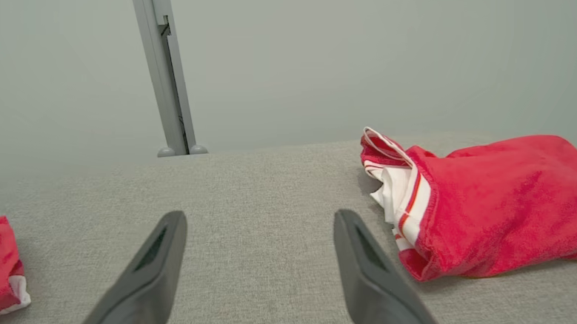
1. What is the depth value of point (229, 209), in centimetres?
approximately 32.0 cm
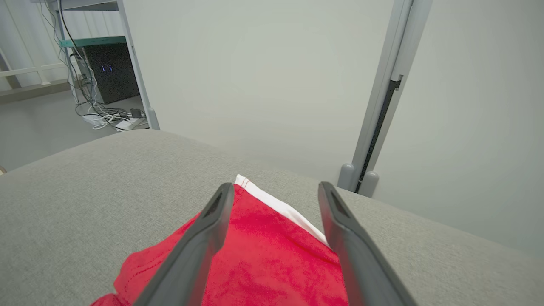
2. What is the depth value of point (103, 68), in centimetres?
approximately 170.6 cm
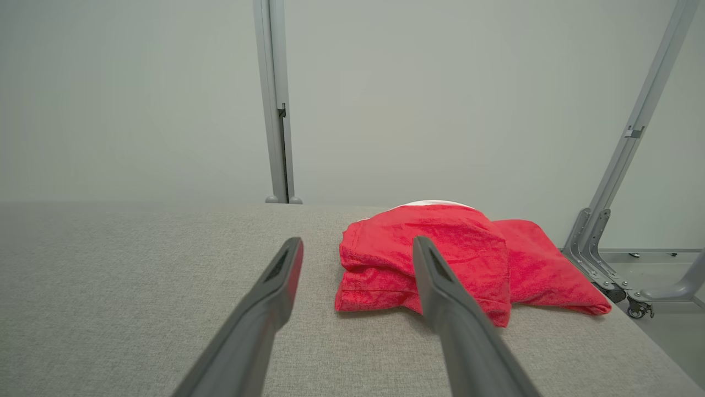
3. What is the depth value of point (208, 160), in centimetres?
approximately 78.6 cm
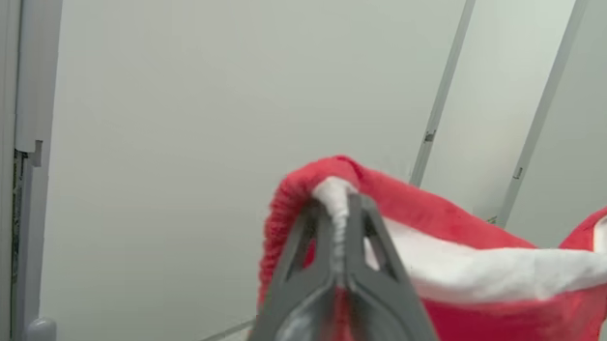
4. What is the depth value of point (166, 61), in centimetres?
approximately 71.0 cm
